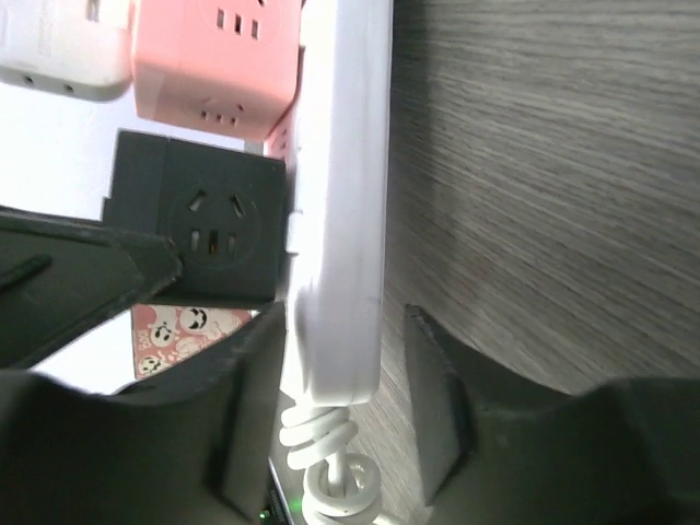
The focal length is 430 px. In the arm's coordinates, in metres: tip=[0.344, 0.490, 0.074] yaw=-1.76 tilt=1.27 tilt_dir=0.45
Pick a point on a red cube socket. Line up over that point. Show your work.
Red cube socket: at (214, 60)
Where the gripper would land: (343, 313)
Gap right in the image ~ -0.028 m
Gap up in the image ~ 0.091 m
Image right, in the arm's axes = (cos(yaw), sin(yaw)) = (cos(-1.76), sin(-1.76)) = (-0.188, -0.982)
Image up, in the arm's axes = (-sin(yaw), cos(yaw)) = (0.982, -0.188)
Move = gap right * image right + gap up * image up = -0.028 * (-0.188, -0.982) + 0.091 * (0.982, -0.188) = (0.095, 0.010) m
Goal = tip + move = (0.344, 0.490) + (0.095, 0.010) = (0.439, 0.500) m
Distance to move = sqrt(0.095**2 + 0.010**2) = 0.096 m
Lined up already (within 0.02 m)? 0.096 >= 0.02, so no
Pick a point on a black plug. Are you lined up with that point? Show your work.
Black plug: at (212, 199)
Where the gripper would land: (343, 313)
Gap right in the image ~ -0.018 m
Gap up in the image ~ 0.039 m
Image right, in the arm's axes = (cos(yaw), sin(yaw)) = (cos(-1.76), sin(-1.76)) = (-0.188, -0.982)
Image up, in the arm's axes = (-sin(yaw), cos(yaw)) = (0.982, -0.188)
Move = gap right * image right + gap up * image up = -0.018 * (-0.188, -0.982) + 0.039 * (0.982, -0.188) = (0.042, 0.010) m
Goal = tip + move = (0.344, 0.490) + (0.042, 0.010) = (0.386, 0.500) m
Distance to move = sqrt(0.042**2 + 0.010**2) = 0.043 m
Lined up (within 0.02 m)? 0.043 >= 0.02, so no
